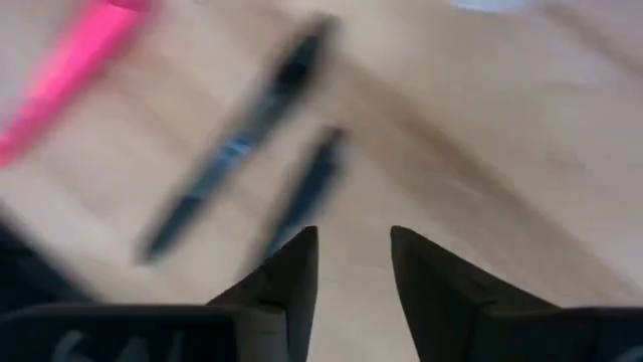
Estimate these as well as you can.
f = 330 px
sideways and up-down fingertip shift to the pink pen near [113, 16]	90 mm left, then 72 mm up
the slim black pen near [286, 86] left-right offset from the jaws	23 mm left
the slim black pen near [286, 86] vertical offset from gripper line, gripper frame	47 mm up
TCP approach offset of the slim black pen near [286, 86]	24 mm
